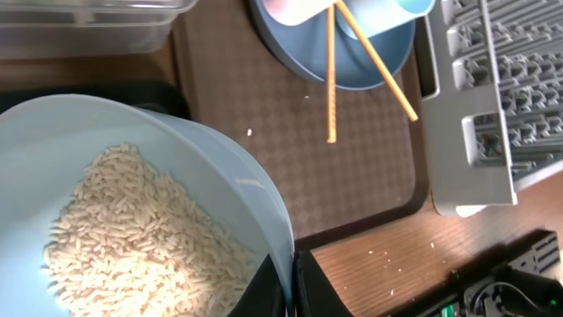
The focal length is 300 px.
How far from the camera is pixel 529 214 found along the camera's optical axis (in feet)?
1.714

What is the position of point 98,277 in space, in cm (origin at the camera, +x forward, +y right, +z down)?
(12.5, -7.8, 5.1)

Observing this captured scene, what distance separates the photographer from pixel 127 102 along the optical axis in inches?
9.52

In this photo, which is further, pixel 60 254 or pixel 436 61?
pixel 436 61

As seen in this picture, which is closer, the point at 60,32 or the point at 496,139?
the point at 60,32

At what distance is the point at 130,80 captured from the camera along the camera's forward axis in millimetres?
248

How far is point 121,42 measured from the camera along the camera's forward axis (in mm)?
223

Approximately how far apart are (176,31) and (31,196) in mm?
196

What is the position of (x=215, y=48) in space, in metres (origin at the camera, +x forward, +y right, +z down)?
(0.281, -0.063, -0.105)

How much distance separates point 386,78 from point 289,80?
3.96 inches

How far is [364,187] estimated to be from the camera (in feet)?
1.164

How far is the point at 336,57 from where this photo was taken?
0.336 m

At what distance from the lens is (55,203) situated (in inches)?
4.90

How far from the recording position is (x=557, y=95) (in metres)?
0.542

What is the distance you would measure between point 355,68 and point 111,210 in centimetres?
29.1

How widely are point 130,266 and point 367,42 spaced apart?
285 mm

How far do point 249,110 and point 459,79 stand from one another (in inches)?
10.17

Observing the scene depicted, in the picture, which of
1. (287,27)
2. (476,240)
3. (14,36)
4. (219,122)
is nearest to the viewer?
(14,36)

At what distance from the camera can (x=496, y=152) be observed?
33.3 centimetres

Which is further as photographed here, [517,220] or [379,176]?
[517,220]

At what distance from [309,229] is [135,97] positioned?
0.691ft

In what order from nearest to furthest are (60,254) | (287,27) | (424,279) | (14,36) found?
(60,254) → (14,36) → (287,27) → (424,279)

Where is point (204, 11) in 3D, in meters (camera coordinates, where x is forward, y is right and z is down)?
(0.278, -0.073, -0.139)
